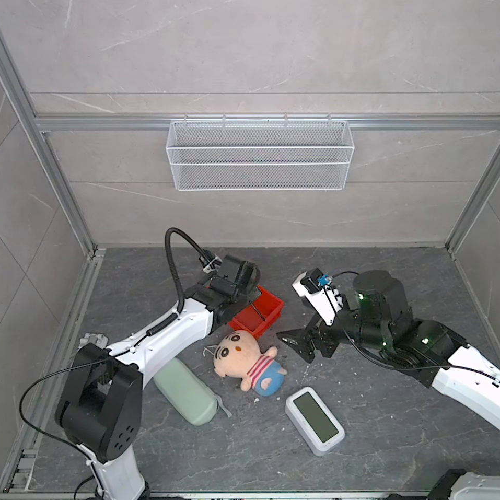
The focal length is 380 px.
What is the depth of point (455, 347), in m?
0.515
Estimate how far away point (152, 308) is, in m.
1.082
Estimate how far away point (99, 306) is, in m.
1.093
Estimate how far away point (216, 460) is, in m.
0.825
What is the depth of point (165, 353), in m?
0.550
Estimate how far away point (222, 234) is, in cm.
123.3
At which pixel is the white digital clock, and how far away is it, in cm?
(322, 431), 81.7 cm
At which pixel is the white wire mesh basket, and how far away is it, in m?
(305, 159), 0.904 m
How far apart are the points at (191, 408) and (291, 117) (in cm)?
73.3
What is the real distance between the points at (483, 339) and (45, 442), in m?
1.115
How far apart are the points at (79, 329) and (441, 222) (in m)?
1.132
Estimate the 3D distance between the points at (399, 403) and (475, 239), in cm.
63.0
